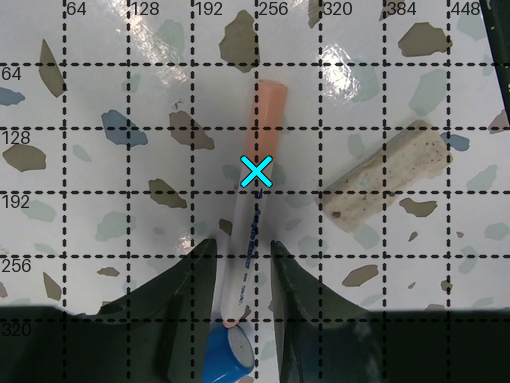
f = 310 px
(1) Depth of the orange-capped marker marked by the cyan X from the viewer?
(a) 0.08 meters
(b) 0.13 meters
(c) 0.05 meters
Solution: b
